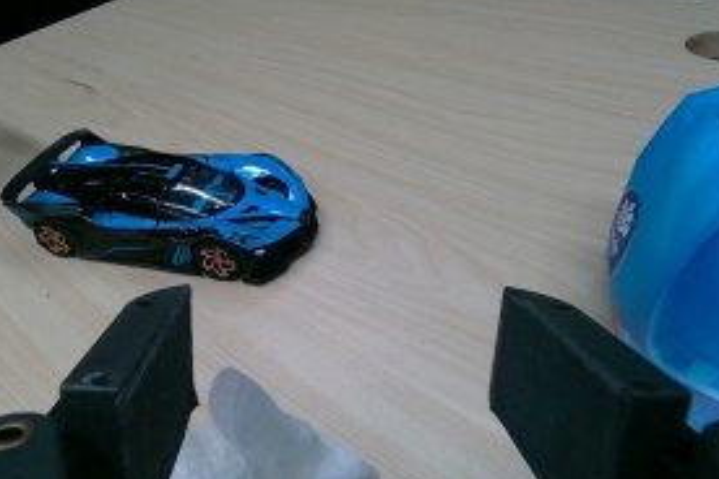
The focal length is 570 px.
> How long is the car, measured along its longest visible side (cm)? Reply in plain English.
Lengthwise, the car comes in at around 15.3 cm.
